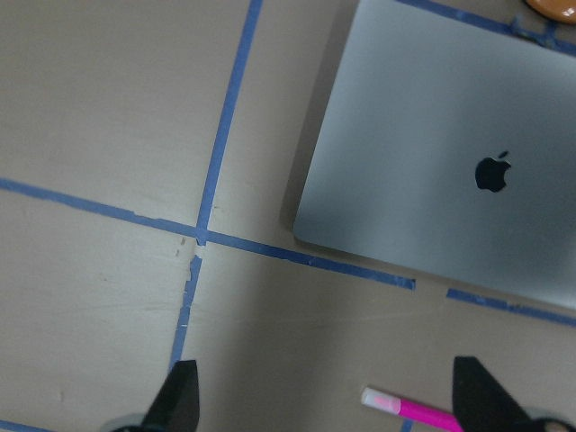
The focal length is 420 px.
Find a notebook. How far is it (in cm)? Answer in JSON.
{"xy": [450, 153], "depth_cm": 36.4}
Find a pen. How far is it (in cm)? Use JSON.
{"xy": [409, 409], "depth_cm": 40.9}
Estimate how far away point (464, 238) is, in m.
0.377
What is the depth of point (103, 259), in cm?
38.7
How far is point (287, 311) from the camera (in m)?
0.398
